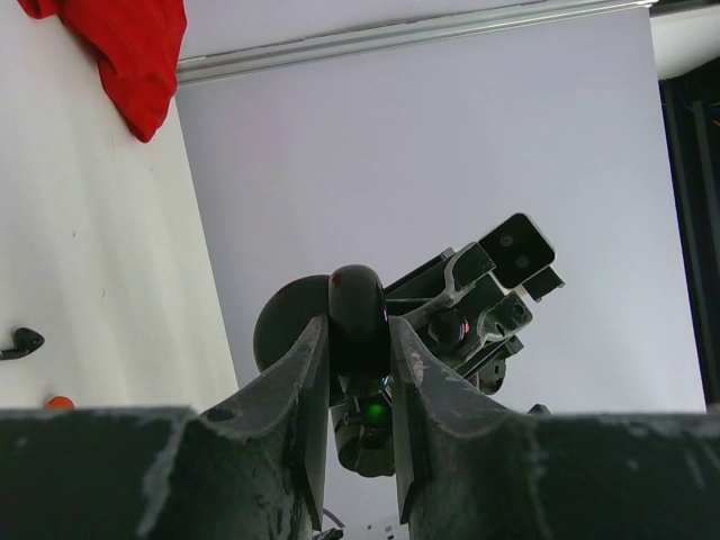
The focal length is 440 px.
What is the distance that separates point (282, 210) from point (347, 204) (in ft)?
0.390

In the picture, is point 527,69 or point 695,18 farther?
point 695,18

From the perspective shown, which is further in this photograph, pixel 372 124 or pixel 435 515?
pixel 372 124

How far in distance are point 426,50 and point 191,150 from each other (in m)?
0.473

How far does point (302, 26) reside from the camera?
75.3cm

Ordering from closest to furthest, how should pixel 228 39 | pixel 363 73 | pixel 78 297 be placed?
pixel 78 297 < pixel 228 39 < pixel 363 73

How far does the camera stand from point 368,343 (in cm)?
13.9

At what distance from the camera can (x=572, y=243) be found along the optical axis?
85.4cm

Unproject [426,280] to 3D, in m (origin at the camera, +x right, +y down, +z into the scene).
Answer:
(0.036, 0.007, 0.261)

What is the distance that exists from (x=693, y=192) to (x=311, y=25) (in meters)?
2.115

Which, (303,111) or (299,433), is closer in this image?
(299,433)

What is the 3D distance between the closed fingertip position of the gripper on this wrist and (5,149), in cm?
30.2

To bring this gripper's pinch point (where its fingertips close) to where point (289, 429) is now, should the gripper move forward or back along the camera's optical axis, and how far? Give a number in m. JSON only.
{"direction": "back", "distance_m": 0.080}

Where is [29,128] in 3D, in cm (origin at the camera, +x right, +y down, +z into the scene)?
(-25.4, -10.6, 32.7)

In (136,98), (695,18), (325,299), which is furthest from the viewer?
(695,18)

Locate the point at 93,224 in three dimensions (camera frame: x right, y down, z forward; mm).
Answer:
(-244, -40, 389)

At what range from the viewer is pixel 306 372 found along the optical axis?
0.097 m

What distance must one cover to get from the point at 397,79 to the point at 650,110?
0.508m

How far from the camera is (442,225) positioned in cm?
83.3

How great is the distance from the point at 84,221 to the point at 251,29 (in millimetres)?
510

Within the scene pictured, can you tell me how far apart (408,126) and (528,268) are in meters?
0.588

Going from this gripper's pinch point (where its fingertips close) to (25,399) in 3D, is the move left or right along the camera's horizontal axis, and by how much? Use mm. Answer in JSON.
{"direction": "left", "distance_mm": 207}

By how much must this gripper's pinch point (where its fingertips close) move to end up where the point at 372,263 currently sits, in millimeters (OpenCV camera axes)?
(14, -29, 677)

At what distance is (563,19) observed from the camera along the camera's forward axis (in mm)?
829

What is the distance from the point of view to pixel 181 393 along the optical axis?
0.508 metres

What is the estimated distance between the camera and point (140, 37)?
0.459 metres

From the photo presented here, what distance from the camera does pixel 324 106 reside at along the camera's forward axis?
2.654 ft
